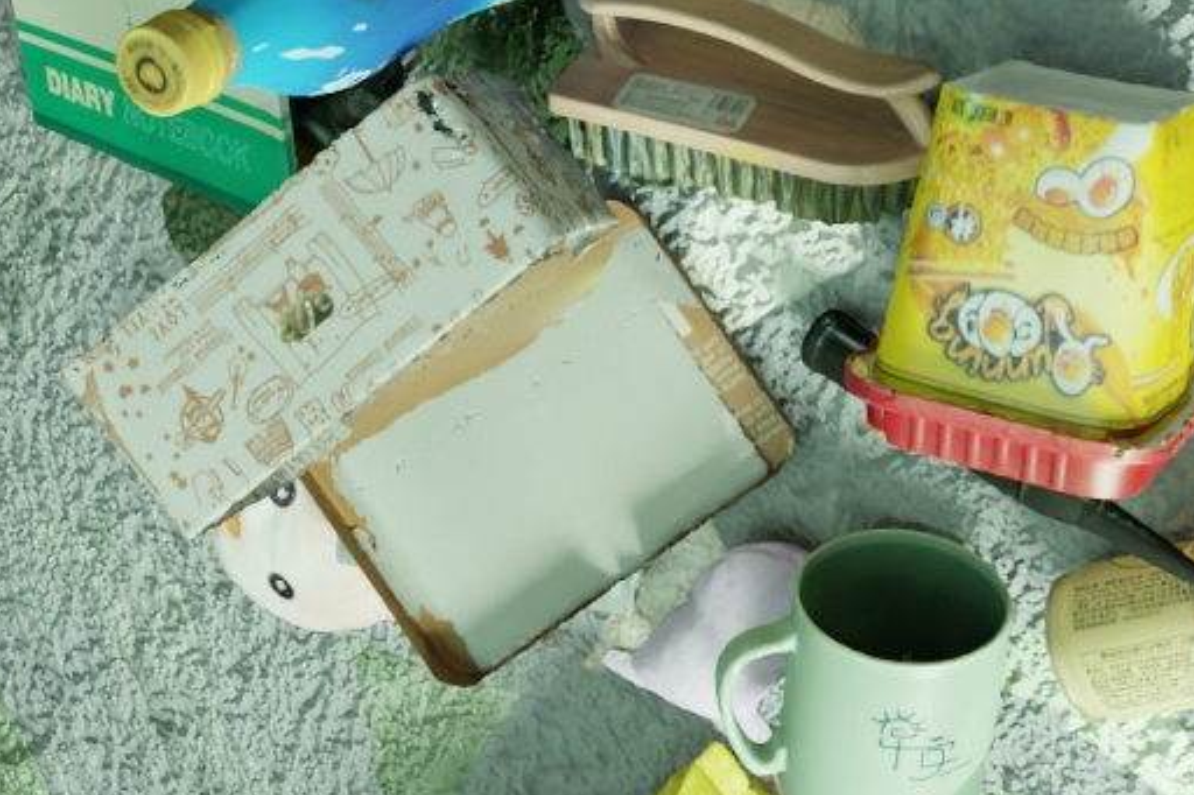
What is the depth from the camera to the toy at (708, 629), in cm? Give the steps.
Edge pixels: (769, 540), (714, 726)
Actual size across the line of sight ≈ 8.0 cm
Size in the image = √((769 − 714)² + (726 − 540)²) = 194 px
Focal length ≈ 2140 px
Depth = focal length × actual size / size in the image = 2140 × 8.0 / 194 = 88.2 cm
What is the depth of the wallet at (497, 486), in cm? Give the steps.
Edge pixels: (365, 566), (650, 403)
Actual size across the line of sight ≈ 13.7 cm
Size in the image = √((650 − 365)² + (566 − 403)²) = 328 px
Depth = focal length × actual size / size in the image = 2140 × 13.7 / 328 = 89.4 cm
